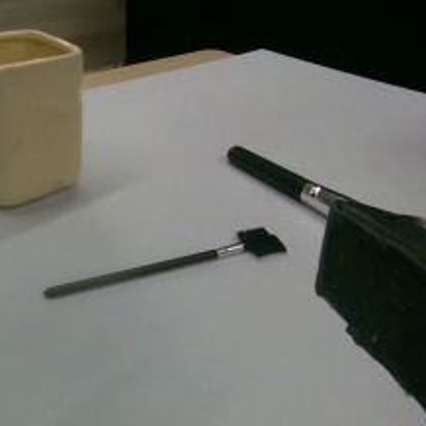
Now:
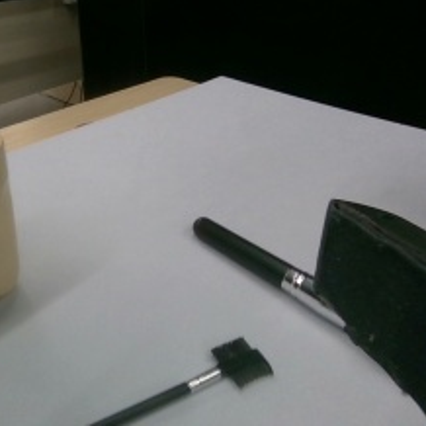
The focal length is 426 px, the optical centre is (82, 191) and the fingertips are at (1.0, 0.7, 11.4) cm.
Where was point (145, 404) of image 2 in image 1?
[183, 259]
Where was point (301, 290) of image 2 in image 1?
[317, 199]
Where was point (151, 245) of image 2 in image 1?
[189, 165]
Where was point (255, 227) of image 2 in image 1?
[281, 159]
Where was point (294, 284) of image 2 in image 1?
[311, 194]
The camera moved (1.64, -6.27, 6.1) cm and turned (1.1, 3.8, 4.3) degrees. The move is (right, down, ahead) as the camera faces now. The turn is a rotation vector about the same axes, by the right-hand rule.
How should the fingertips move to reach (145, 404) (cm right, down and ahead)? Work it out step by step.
In image 1: (183, 259)
Lens distortion: small
With the camera's turn undone = (183, 259) rotated by (-1.1, -3.8, -4.3) degrees = (159, 260)
Parallax in y = 260 - 404 = -144 px
Pixels from centre = 260 - 191 = 69 px
Depth = (focal length * move down - pixels from centre * move ahead) / parallax = (426 * (-6.27) - 69 * 6.1) / (-144) = (-2671.02 - 420.9) / (-144) = -3091.92 / (-144) = 21.5 cm
Right of the camera = (x - centre x) * depth / focal length = (145 - 82) * 21.5 / 426 = 3.2 cm
Down from the camera = (y - centre y) * depth / focal length = (404 - 191) * 21.5 / 426 = 10.8 cm
From the fingertips = (right, down, depth) - fingertips = (3.2, 10.8, 21.5) - (1.0, 0.7, 11.4) = (2.2, 10.1, 10.1) cm
Between the fingers? no
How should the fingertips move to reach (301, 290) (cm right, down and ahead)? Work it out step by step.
In image 1: (317, 199)
Lens distortion: small
With the camera's turn undone = (317, 199) rotated by (-1.1, -3.8, -4.3) degrees = (282, 191)
Parallax in y = 191 - 290 = -99 px
Pixels from centre = 191 - 191 = 0 px
Depth = (focal length * move down - pixels from centre * move ahead) / parallax = (426 * (-6.27) - 0 * 6.1) / (-99) = (-2671.02 - 0) / (-99) = -2671.02 / (-99) = 27.0 cm
Right of the camera = (x - centre x) * depth / focal length = (301 - 82) * 27.0 / 426 = 13.9 cm
Down from the camera = (y - centre y) * depth / focal length = (290 - 191) * 27.0 / 426 = 6.3 cm
From the fingertips = (right, down, depth) - fingertips = (13.9, 6.3, 27.0) - (1.0, 0.7, 11.4) = (12.9, 5.6, 15.6) cm
Between the fingers? no
